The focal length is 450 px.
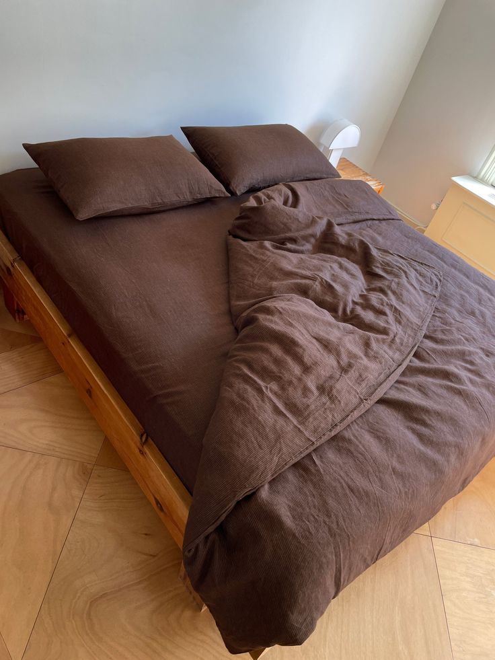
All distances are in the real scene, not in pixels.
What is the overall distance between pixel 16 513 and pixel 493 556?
1569 mm

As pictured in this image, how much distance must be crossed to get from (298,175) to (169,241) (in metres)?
0.84

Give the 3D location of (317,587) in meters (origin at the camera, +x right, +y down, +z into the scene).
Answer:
(0.14, 0.50, 0.89)

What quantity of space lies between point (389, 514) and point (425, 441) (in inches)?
9.3

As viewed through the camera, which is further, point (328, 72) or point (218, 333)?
point (328, 72)

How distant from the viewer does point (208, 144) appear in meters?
1.94

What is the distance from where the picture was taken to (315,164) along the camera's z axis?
7.04ft

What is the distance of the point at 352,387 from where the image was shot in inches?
44.0

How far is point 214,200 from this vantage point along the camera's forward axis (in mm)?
1847

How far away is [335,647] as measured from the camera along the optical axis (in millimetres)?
1257

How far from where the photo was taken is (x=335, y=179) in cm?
210

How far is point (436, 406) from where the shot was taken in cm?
124

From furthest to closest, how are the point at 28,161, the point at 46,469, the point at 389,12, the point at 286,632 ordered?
the point at 389,12
the point at 28,161
the point at 46,469
the point at 286,632

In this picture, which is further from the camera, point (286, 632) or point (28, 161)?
point (28, 161)

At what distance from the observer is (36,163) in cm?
158

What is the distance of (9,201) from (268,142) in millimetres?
1105

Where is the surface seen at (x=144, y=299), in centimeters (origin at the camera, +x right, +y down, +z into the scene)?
(-30, -9, 131)

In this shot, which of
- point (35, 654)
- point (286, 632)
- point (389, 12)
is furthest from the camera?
point (389, 12)

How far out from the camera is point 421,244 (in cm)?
196

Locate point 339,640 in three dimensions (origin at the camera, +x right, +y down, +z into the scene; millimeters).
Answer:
(260, 873, 1274)

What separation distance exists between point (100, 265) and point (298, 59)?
68.2 inches

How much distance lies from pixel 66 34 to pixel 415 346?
1.59 m
